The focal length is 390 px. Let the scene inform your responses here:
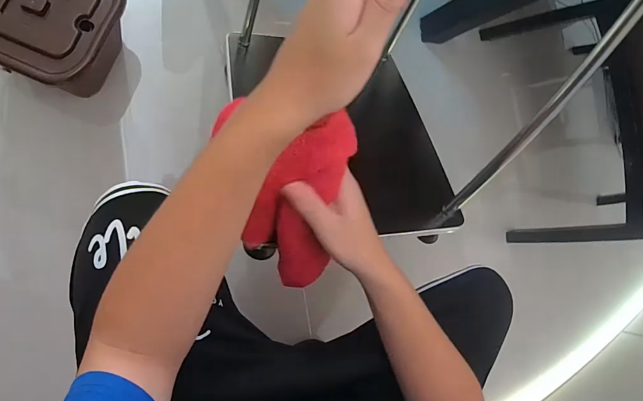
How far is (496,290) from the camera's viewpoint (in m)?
0.528

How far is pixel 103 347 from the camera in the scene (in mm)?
236

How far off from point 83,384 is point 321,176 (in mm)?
251

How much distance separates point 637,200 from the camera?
0.598 m

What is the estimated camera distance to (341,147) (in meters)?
0.330

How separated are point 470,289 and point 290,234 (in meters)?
0.307

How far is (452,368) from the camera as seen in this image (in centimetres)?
37.6

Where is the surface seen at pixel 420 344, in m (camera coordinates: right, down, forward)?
(0.100, 0.149, 0.374)

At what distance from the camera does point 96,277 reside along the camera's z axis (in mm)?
307

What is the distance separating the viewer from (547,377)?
1.085 metres

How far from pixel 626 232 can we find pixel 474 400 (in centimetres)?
57.1

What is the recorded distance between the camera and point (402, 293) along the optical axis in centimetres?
37.0

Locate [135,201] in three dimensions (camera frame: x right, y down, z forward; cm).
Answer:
(-17.2, 0.4, 33.4)

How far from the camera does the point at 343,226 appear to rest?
1.134ft

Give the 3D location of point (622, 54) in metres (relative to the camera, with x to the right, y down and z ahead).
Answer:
(0.614, -0.283, 0.578)
